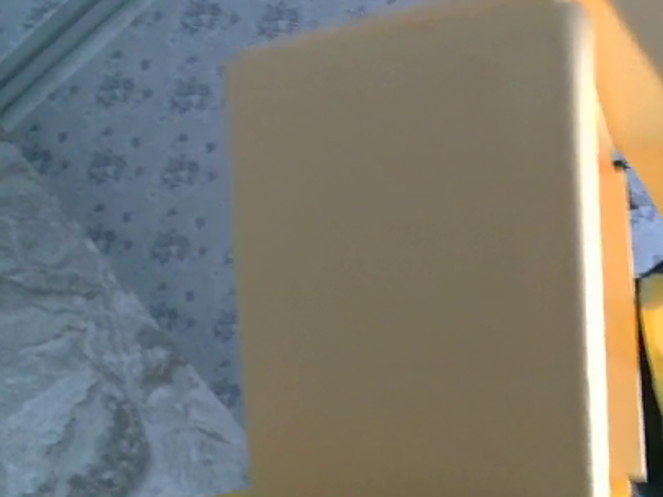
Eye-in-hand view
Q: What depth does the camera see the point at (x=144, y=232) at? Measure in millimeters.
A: ~769 millimeters
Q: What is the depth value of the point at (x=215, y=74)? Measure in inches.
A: ~29 inches
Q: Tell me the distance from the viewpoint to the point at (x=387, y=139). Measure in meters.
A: ~0.07 meters
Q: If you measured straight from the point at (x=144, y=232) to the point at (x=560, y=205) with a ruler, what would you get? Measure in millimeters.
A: ~746 millimeters
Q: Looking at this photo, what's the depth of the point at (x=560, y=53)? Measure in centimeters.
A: ~6 centimeters
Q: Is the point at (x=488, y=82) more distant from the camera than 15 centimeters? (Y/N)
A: N
